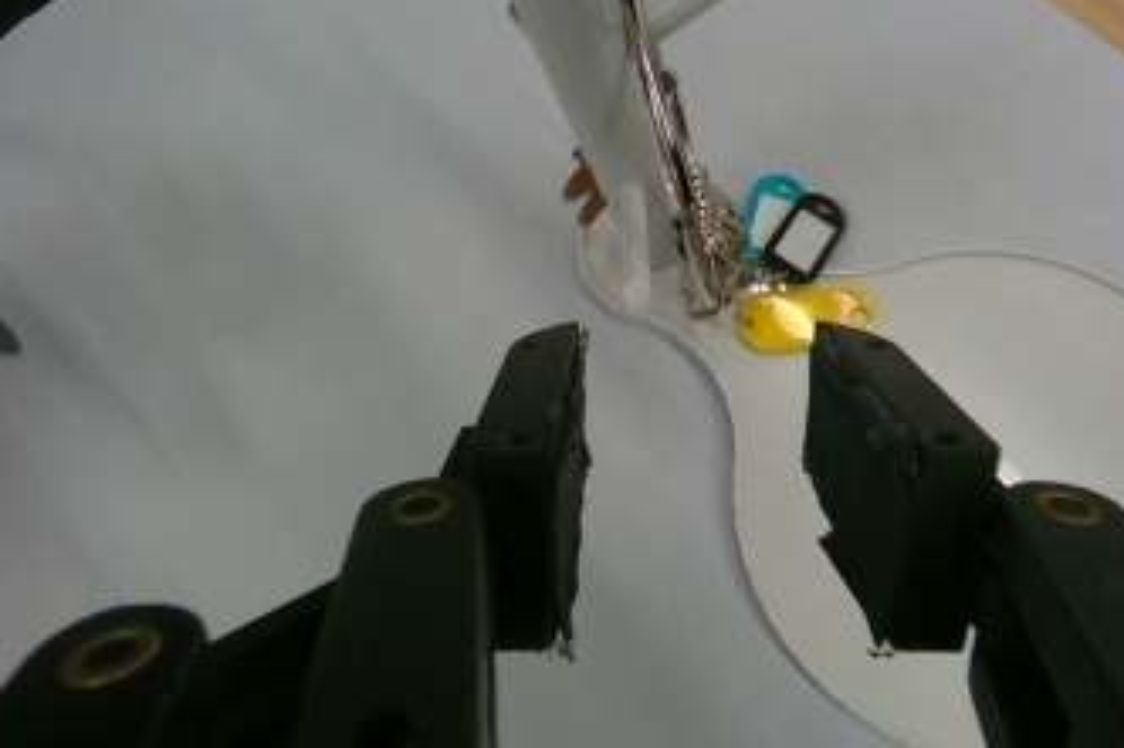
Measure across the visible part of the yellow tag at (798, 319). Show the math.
Physical size ≈ 4.9 cm
Edge pixels: (739, 319), (875, 319)
Size in the image = 875 - 739 = 136 px
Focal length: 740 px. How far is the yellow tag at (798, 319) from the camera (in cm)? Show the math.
Distance from the camera = focal length * physical size / size in the image = 740 * 4.9 / 136 = 26.7 cm
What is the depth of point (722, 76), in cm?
30.2
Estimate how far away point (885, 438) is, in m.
0.08
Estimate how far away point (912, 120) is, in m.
0.28
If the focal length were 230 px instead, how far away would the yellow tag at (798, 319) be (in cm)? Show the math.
Distance from the camera = focal length * physical size / size in the image = 230 * 4.9 / 136 = 8.3 cm
